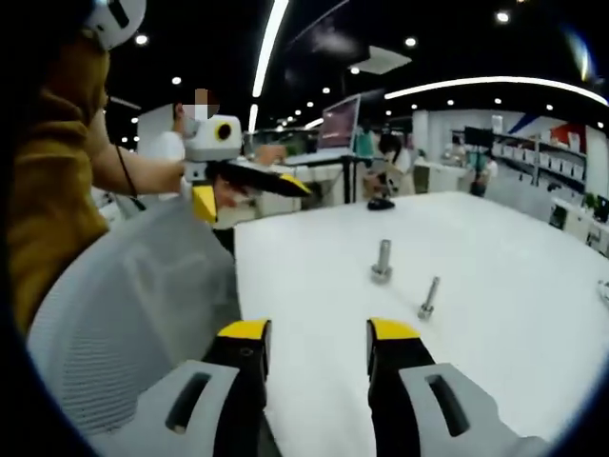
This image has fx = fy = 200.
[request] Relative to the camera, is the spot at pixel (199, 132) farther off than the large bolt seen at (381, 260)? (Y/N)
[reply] N.
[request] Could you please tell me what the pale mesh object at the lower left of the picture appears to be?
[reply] It appears to be the mesh backrest of a chair.
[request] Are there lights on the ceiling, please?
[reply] Yes, there are.
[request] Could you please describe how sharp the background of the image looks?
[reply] The background looks soft and somewhat blurry, with little fine detail visible.
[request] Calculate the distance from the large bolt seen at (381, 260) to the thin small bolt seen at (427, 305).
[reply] 10.0 centimetres.
